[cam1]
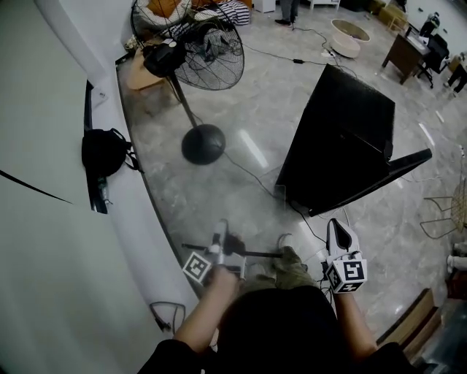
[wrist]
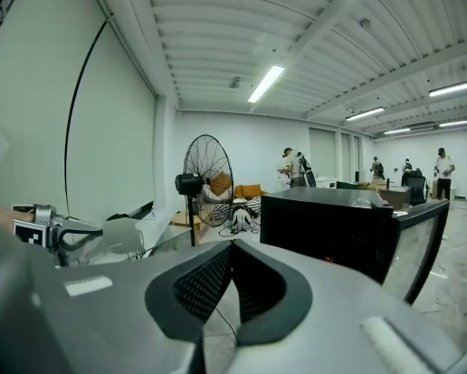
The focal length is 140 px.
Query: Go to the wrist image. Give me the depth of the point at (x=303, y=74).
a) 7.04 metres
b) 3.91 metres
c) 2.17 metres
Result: c)
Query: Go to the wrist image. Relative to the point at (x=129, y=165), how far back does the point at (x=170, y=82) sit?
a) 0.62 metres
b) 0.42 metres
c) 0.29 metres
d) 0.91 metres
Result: a)
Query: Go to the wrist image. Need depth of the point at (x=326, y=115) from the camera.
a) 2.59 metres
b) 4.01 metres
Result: b)
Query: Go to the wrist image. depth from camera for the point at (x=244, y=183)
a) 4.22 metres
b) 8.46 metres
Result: a)
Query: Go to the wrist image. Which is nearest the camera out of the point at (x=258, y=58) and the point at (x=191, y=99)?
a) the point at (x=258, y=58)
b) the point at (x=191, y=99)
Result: a)
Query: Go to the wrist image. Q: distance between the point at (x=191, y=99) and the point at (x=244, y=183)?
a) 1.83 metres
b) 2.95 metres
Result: b)
